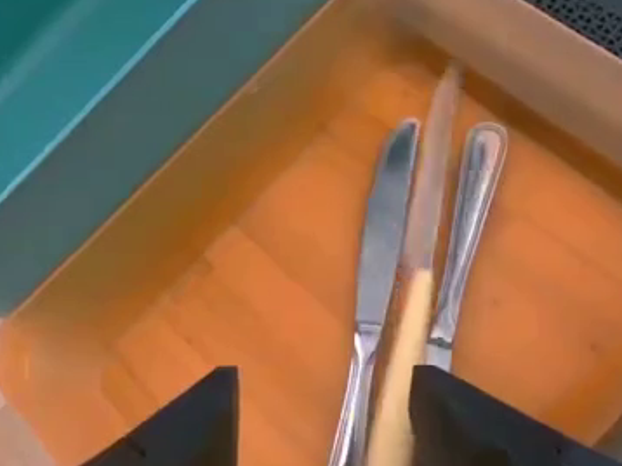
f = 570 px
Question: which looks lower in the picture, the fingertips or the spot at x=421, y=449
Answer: the spot at x=421, y=449

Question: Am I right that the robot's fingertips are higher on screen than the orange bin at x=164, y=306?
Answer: no

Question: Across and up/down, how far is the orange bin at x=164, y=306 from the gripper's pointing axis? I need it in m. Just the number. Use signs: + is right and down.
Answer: -0.069, 0.052

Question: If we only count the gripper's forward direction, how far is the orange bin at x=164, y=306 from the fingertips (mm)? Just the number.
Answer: 168

